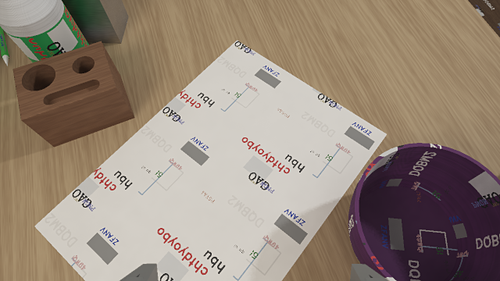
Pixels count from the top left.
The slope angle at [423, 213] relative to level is 0°.
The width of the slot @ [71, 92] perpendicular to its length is 1.3 centimetres.
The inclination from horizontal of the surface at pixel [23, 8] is 57°.
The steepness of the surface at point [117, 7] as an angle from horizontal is 90°.
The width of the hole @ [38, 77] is 3.2 centimetres.
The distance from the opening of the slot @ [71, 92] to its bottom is 0.9 centimetres.
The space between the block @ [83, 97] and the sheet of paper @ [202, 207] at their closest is 1.5 centimetres.
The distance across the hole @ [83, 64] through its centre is 2.2 centimetres.
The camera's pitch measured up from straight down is 26°.
